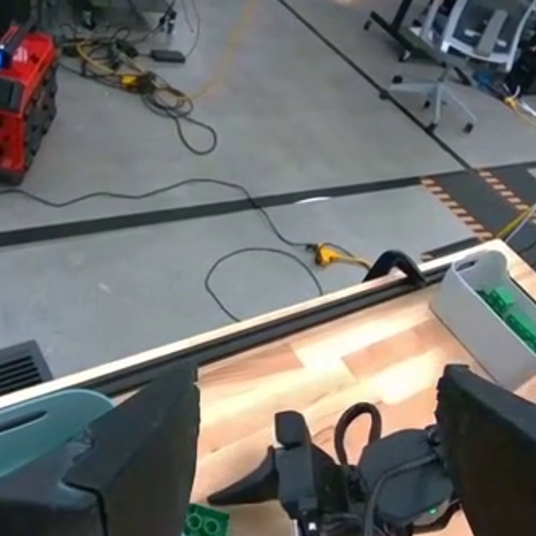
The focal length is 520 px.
Relative to the gripper's current aim, how far over and up or down is the teal bin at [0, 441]? Round it. Use a full sentence.
Answer: For a straight-on approach to the teal bin, shift the end effector 9 inches to the left and 8 inches down.
How far ahead of the fingertips is the teal bin, measured along the gripper's pointing direction? Round it. Use a full sentence.
Answer: Counting only the direction the gripper points, the teal bin is ahead of the jaw tips by 11 inches.
